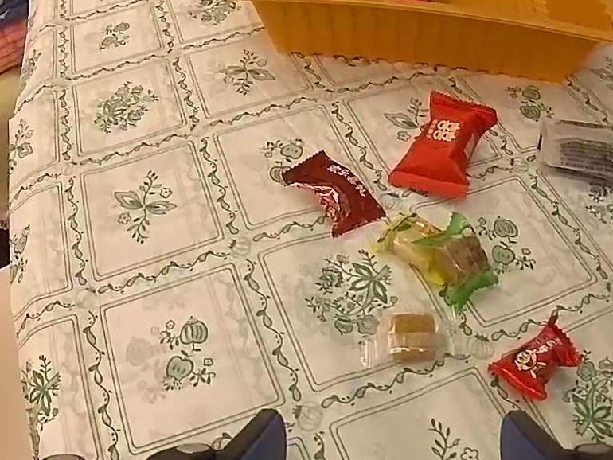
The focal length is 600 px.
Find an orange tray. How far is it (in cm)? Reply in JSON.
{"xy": [529, 1], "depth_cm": 47.5}
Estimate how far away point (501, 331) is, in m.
0.287
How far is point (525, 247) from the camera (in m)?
0.321
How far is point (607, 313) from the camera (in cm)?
29.9
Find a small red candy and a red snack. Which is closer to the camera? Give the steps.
Small red candy: pixel (525, 368), depth ≈ 26.2 cm
Red snack: pixel (432, 167), depth ≈ 32.8 cm
Comparison: 26.2 < 32.8
Closer: small red candy
